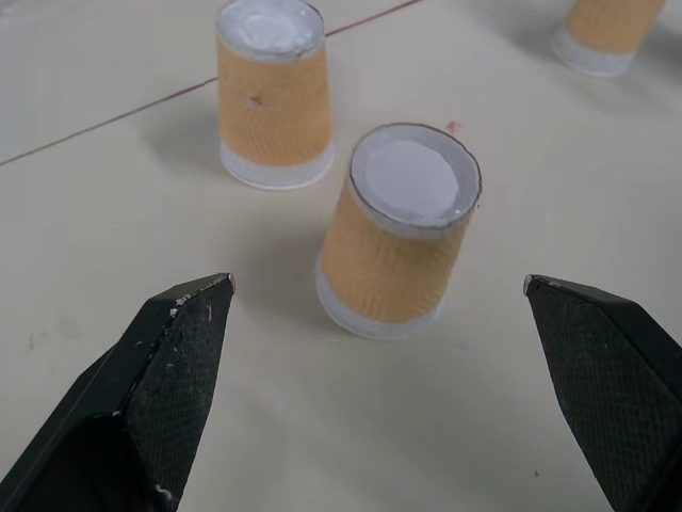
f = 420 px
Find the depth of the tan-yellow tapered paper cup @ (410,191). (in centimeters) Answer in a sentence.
The tan-yellow tapered paper cup @ (410,191) is at a depth of 16.7 centimetres.
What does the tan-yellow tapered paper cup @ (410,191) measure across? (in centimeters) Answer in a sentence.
A gripper closing on the tan-yellow tapered paper cup @ (410,191) needs an opening of about 5.6 centimetres.
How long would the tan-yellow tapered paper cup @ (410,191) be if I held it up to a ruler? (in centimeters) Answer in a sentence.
The overall length of the tan-yellow tapered paper cup @ (410,191) works out to 10.6 centimetres.
